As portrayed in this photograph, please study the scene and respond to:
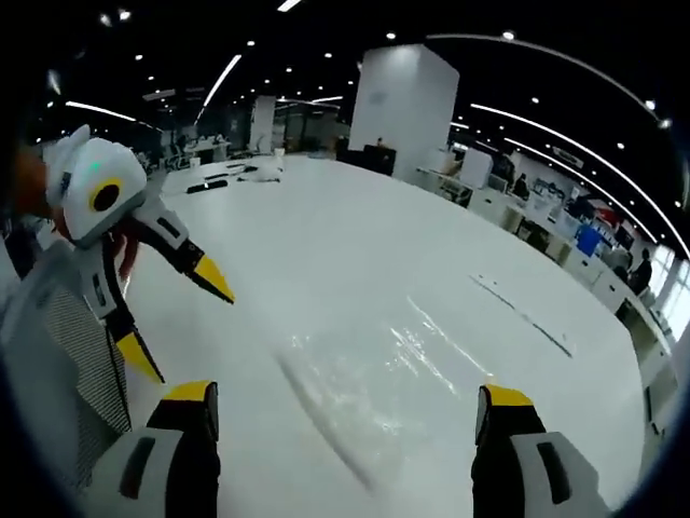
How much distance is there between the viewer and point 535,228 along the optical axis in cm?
316.2

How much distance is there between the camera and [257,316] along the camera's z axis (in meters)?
0.27

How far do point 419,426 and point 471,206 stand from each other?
7.445 ft

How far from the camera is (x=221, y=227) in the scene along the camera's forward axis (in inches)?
17.66

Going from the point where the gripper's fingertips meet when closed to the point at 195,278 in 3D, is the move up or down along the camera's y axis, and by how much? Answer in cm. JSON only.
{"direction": "up", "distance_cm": 5.3}

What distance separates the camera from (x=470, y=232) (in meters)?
0.67

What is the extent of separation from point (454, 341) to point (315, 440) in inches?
8.49

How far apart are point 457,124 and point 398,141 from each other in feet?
11.07

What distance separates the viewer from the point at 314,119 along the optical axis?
4520 mm

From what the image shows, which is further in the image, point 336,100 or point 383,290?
point 336,100

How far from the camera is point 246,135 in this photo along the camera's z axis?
4310 millimetres

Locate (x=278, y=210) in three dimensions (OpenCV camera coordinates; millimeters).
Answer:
(-175, -171, 558)

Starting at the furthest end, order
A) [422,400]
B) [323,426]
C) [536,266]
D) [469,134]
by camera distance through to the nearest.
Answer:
[469,134] > [536,266] > [422,400] > [323,426]

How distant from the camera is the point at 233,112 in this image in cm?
377.1

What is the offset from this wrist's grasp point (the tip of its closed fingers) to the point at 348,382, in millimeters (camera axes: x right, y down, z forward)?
(-8, 51, 85)

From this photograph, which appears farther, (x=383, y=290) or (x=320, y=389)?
(x=383, y=290)

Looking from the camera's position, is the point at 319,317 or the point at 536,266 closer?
the point at 319,317

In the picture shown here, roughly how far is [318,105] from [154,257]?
575.5 cm

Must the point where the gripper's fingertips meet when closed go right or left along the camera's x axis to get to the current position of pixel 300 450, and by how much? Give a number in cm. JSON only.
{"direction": "left", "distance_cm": 5.0}

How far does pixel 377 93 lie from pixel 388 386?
3063 mm

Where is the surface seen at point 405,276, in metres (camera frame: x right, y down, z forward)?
(0.104, 0.000, 0.386)

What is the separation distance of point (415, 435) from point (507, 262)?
0.56 m

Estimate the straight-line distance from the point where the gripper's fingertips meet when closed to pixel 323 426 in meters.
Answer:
0.09

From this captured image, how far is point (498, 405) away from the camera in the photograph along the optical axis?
70 millimetres

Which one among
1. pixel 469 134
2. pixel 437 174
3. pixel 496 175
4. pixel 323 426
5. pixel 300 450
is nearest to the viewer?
pixel 300 450

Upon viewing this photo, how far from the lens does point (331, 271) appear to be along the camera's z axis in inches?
14.47

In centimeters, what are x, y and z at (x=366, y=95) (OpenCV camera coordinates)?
(25.7, -230.5, 221.3)
